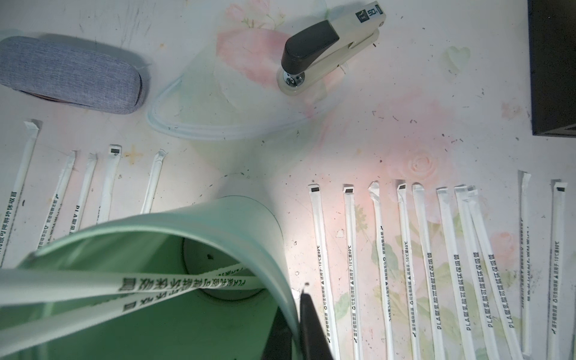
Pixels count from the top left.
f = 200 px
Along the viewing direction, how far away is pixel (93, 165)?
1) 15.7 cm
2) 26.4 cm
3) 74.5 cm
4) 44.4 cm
2
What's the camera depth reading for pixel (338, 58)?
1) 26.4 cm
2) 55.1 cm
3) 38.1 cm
1
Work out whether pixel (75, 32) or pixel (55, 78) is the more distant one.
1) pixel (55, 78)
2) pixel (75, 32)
2
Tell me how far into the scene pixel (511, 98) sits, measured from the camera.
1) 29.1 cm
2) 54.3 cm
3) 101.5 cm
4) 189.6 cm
1
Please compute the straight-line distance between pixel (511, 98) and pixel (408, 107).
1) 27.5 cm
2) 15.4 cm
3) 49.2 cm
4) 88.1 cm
2
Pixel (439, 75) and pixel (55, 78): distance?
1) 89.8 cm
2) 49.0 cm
2
